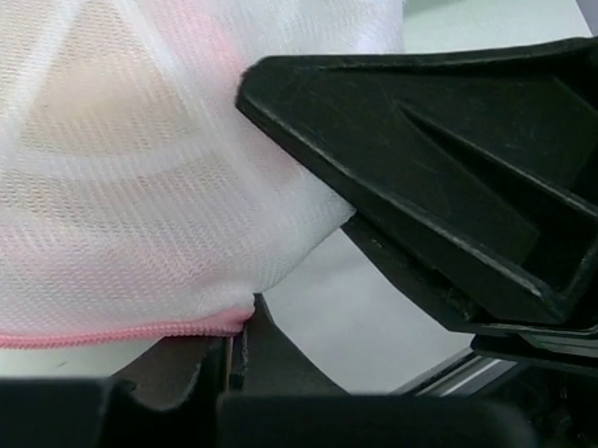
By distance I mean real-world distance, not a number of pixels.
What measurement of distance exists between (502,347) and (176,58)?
0.348 feet

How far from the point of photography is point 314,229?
116 mm

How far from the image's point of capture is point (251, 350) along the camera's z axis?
0.300 feet

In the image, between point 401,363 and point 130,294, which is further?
point 401,363

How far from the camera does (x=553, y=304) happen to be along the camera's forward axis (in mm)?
98

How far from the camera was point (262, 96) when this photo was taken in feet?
0.35

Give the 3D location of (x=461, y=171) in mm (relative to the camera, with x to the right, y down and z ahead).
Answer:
(35, -11, 114)

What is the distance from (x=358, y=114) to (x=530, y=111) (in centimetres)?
4.1

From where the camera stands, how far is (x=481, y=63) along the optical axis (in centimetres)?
11.7

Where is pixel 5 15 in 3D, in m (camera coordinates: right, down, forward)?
(-0.066, -0.048, 0.111)

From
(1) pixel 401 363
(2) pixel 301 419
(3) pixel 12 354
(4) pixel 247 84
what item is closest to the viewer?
(2) pixel 301 419

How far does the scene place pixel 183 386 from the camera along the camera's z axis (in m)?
0.07

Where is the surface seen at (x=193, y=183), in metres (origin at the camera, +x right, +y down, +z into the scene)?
(-0.023, -0.009, 0.113)

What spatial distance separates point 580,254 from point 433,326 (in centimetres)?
22.0

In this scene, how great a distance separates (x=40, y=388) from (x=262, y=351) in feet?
0.20

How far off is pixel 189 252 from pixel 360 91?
0.05 metres

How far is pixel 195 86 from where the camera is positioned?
0.385ft

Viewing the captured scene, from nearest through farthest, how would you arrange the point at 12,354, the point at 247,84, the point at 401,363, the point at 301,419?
the point at 301,419
the point at 247,84
the point at 12,354
the point at 401,363

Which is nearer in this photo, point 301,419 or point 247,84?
point 301,419

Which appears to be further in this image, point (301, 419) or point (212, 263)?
point (212, 263)

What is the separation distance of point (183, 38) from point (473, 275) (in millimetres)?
82

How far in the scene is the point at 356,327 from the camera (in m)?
0.29

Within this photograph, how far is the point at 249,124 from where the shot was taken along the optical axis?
0.12m
